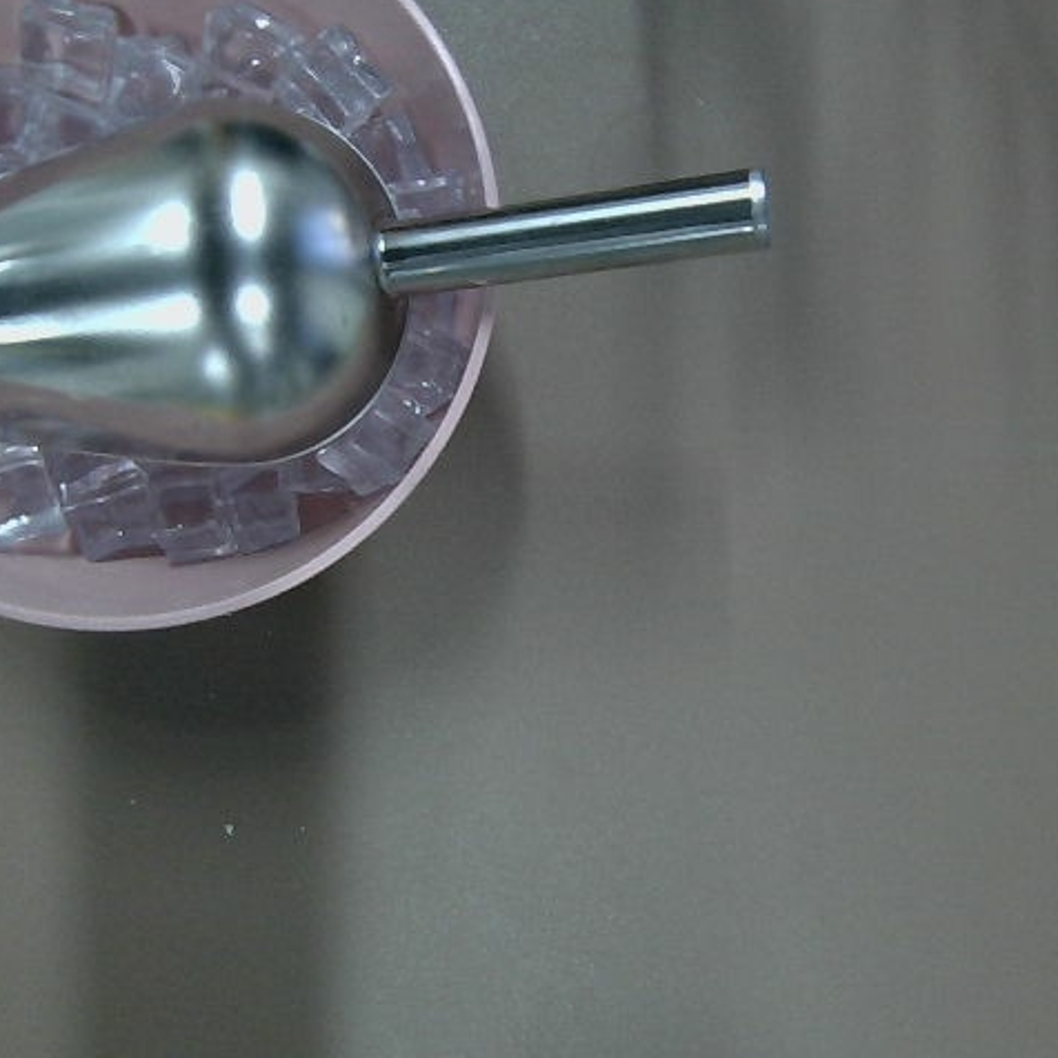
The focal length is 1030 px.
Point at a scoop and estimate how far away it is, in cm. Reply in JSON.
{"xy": [181, 290], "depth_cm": 25.0}
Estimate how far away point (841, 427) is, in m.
0.364
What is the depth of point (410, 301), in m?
0.279
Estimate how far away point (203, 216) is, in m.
0.249
